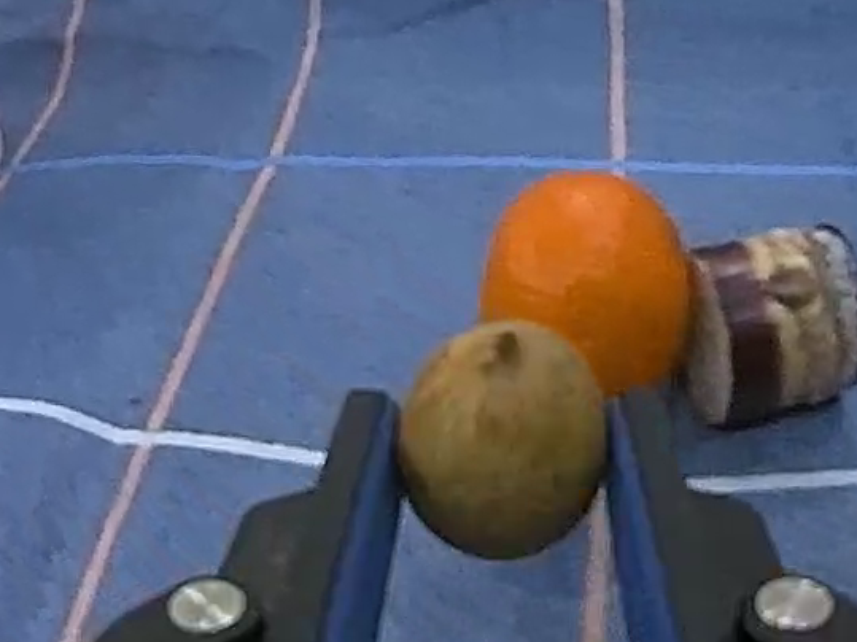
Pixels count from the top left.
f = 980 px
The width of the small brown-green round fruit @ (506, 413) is 2.4cm.
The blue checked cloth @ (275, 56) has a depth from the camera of 28.5cm.
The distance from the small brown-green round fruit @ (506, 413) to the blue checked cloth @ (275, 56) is 20.1cm.
